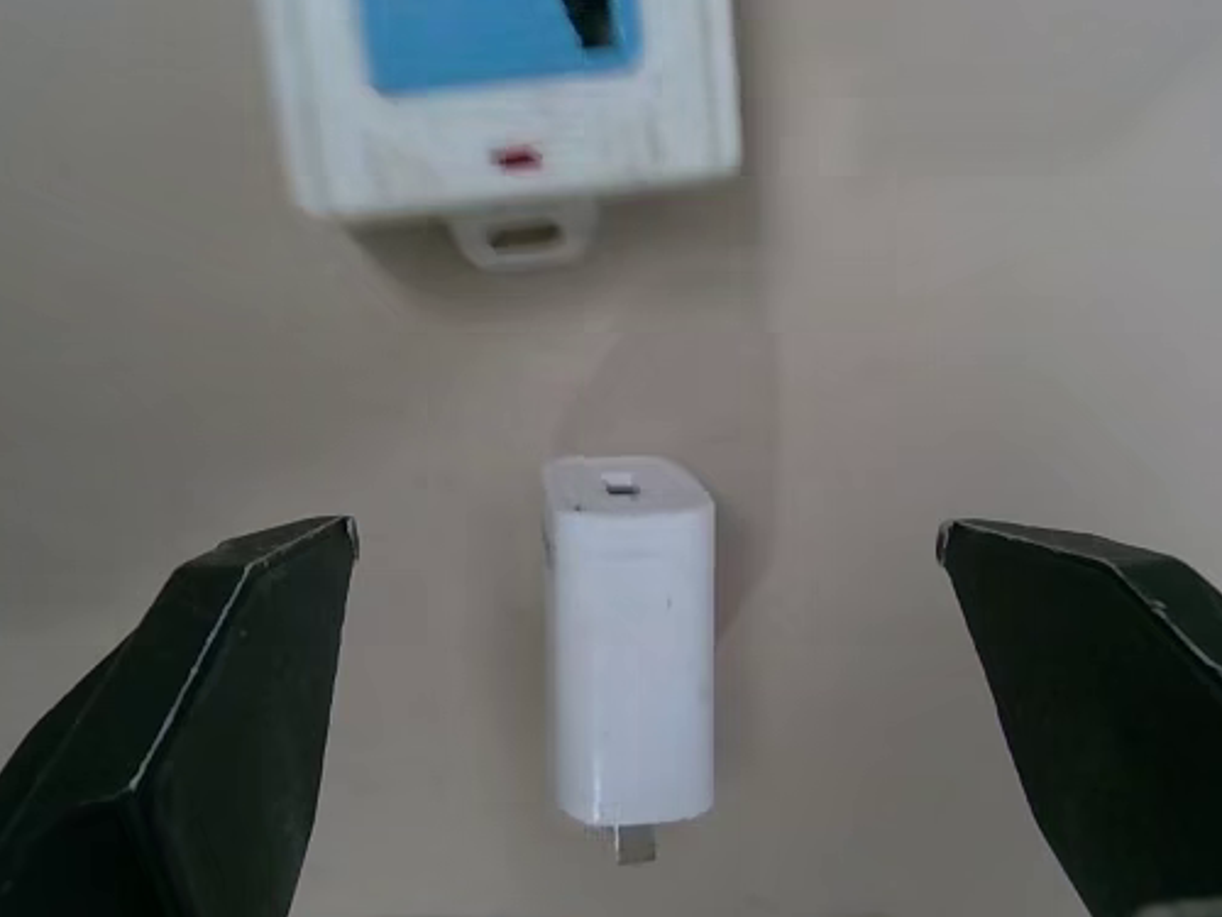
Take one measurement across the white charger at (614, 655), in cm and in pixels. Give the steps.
True span ≈ 2.3 cm
Edge pixels: (551, 658), (713, 652)
Span in the image = sqrt((713 - 551)^2 + (658 - 652)^2) = 162 px
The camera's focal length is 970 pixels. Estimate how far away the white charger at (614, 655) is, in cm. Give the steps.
Depth = focal length * true span / span in the image = 970 * 2.3 / 162 = 13.8 cm
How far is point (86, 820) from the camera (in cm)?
5.7
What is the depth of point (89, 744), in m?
0.061
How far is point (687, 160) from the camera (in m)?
0.125
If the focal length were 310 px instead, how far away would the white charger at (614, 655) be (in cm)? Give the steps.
Depth = focal length * true span / span in the image = 310 * 2.3 / 162 = 4.4 cm
